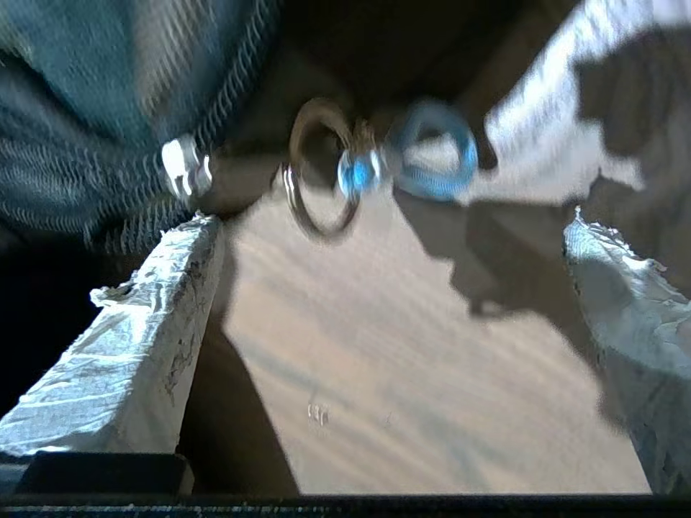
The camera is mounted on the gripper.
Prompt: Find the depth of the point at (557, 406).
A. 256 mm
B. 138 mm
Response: A.

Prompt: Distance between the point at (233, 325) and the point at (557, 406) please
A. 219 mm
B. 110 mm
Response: A.

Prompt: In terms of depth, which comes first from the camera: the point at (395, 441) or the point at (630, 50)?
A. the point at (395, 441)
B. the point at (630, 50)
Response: B.

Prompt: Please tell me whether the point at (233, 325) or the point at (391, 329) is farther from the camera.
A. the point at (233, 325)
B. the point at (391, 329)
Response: A.

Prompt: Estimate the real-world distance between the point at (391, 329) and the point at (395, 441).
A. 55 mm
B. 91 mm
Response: B.

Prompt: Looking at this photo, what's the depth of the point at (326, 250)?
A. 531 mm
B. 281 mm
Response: B.

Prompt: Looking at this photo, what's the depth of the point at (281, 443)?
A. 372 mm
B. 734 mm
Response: A.

